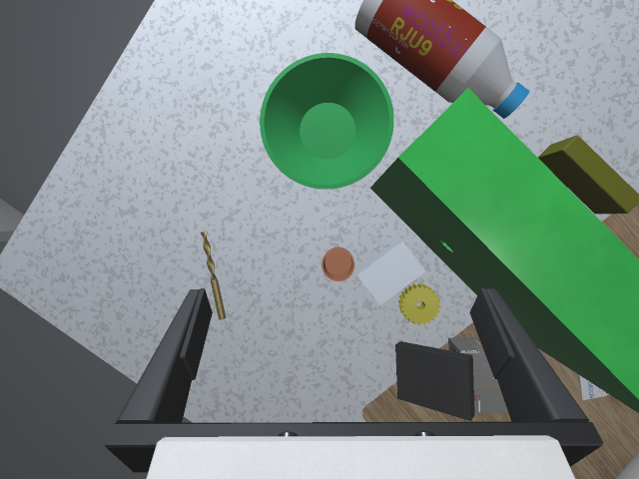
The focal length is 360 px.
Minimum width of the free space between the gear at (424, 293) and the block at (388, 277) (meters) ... 0.009 m
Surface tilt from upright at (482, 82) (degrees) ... 47 deg
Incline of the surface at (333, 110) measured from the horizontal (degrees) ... 0 deg
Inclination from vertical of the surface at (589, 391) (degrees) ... 82 deg
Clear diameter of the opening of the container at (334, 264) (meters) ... 0.030 m
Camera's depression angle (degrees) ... 86 deg
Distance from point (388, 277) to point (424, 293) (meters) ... 0.047 m
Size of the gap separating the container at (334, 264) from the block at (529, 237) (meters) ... 0.062 m
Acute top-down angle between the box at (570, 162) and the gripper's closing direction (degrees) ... 44 deg
